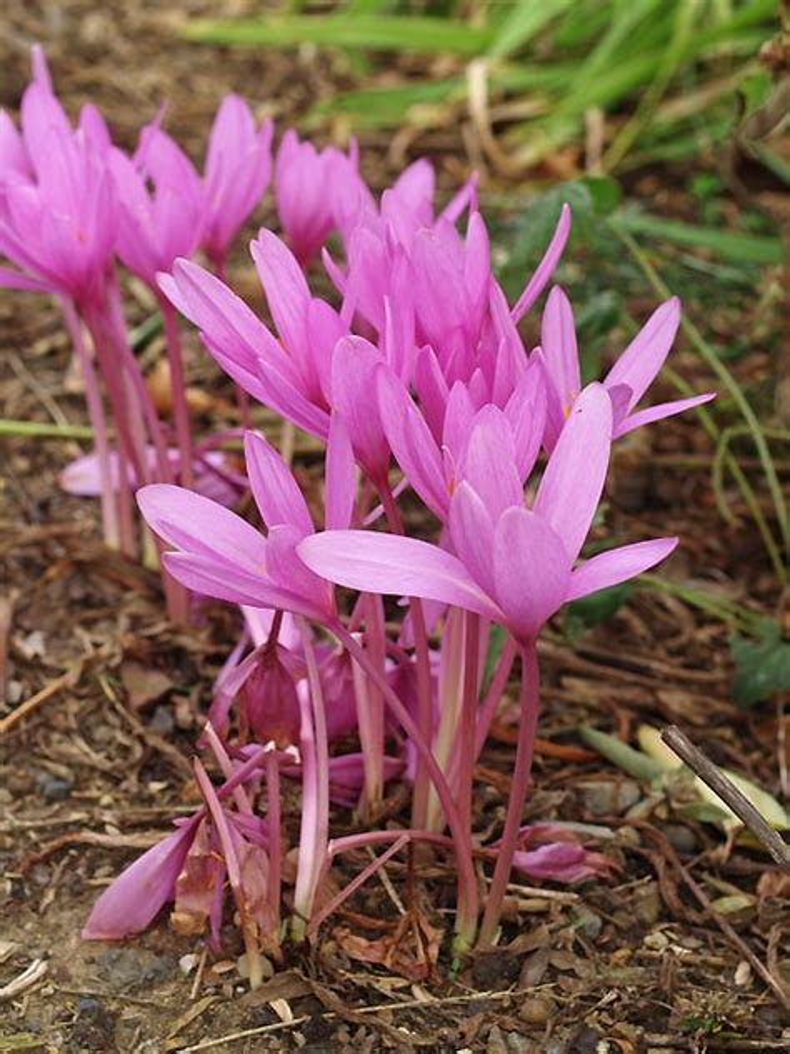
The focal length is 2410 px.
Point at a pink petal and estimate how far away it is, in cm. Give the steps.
Position in the image: (394, 567)
Endpoints: (299, 544), (499, 612)
Apparent size = sqrt((499 - 299)**2 + (612 - 544)**2) = 211 px
Physical size ~ 4.4 cm
Depth = focal length * physical size / apparent size = 2410 * 4.4 / 211 = 50.3 cm
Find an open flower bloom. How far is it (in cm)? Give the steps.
Position in the image: (504, 534)
Endpoints: (314, 571), (674, 541)
Apparent size = sqrt((674 - 314)**2 + (571 - 541)**2) = 361 px
Physical size ~ 7.5 cm
Depth = focal length * physical size / apparent size = 2410 * 7.5 / 361 = 50.1 cm
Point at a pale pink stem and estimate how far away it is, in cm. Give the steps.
Position in the image: (422, 674)
Endpoints: (385, 484), (425, 824)
Apparent size = sqrt((425 - 385)**2 + (824 - 484)**2) = 342 px
Physical size ~ 8.2 cm
Depth = focal length * physical size / apparent size = 2410 * 8.2 / 342 = 57.8 cm
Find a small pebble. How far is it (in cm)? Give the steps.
Position in the image: (609, 796)
Endpoints: (582, 798), (640, 794)
Apparent size = sqrt((640 - 582)**2 + (798 - 794)**2) = 58 px
Physical size ~ 1.6 cm
Depth = focal length * physical size / apparent size = 2410 * 1.6 / 58 = 66.5 cm
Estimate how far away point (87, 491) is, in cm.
75.4
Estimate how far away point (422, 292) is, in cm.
54.5
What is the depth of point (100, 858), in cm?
61.0
